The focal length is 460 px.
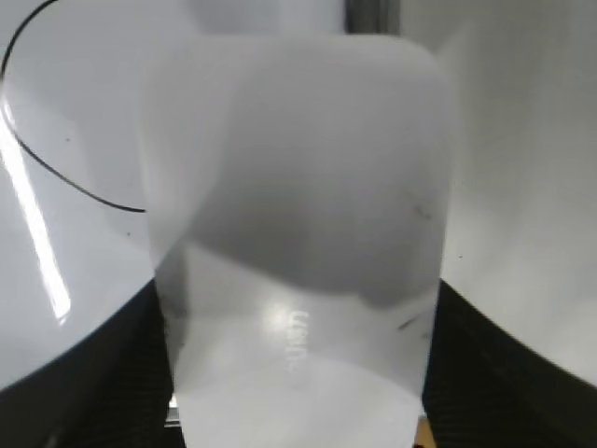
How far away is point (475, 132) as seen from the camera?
18.4 centimetres

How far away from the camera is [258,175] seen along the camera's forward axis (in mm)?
89

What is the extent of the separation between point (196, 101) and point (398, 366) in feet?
0.233

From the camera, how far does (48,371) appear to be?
0.074 metres

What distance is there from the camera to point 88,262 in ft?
0.661

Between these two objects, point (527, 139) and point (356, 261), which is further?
point (527, 139)

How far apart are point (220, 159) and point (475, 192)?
139 millimetres

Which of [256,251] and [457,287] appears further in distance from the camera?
[457,287]

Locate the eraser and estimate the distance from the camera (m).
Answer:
(298,225), 0.091 m

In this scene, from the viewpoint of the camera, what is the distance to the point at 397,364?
0.102 m

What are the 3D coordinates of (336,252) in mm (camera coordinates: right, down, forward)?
(7, 9, 93)

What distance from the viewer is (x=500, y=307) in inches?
8.62

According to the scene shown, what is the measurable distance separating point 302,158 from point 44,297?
0.174 meters

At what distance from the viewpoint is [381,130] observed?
0.087 m

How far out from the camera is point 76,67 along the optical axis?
16.9 centimetres

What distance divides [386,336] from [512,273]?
13.6cm

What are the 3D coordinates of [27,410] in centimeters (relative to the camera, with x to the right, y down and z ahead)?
(-3.8, 2.8, 6.4)
